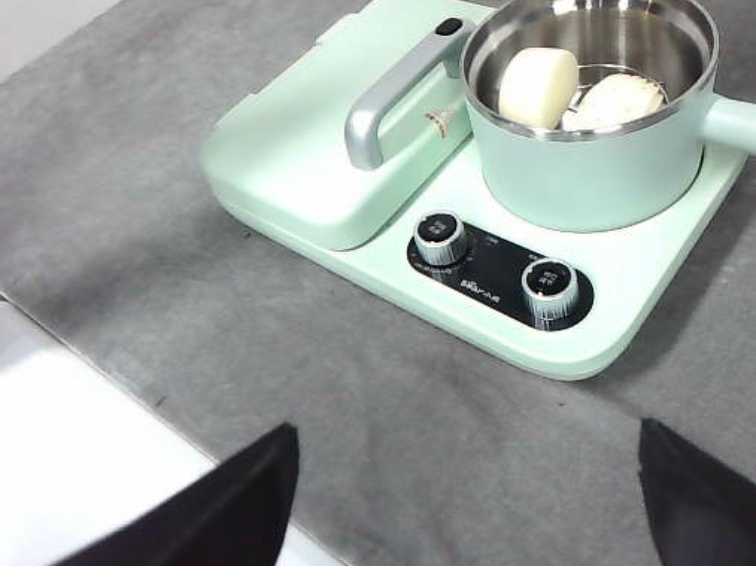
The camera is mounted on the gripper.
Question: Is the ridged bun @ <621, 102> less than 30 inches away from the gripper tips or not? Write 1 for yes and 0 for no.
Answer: 1

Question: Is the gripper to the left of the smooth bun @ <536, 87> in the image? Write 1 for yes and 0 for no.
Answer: 1

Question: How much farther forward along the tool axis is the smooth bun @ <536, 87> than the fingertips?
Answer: 350 millimeters

